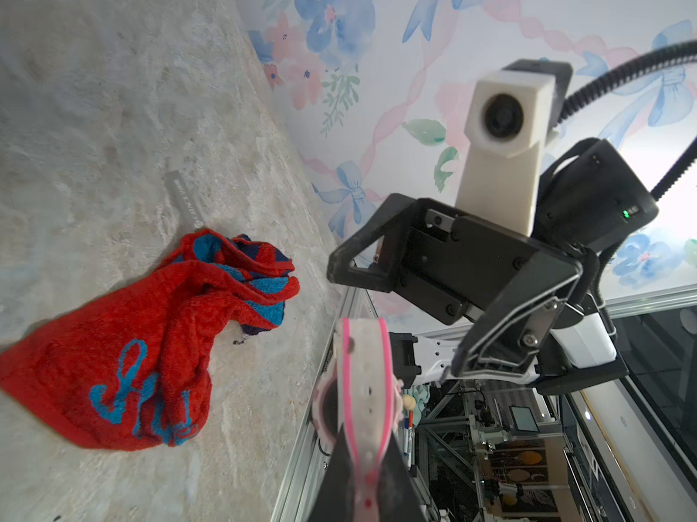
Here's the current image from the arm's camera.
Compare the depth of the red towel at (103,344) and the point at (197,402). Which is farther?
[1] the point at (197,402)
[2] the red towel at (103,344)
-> [1]
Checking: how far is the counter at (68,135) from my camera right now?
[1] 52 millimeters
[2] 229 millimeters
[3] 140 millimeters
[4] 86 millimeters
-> [2]
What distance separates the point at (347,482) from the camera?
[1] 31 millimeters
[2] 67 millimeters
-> [2]
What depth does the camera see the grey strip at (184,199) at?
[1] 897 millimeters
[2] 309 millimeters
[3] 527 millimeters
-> [2]
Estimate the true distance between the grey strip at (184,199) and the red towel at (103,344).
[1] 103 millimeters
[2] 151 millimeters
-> [2]
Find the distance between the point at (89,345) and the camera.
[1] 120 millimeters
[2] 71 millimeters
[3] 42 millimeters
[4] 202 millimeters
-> [4]
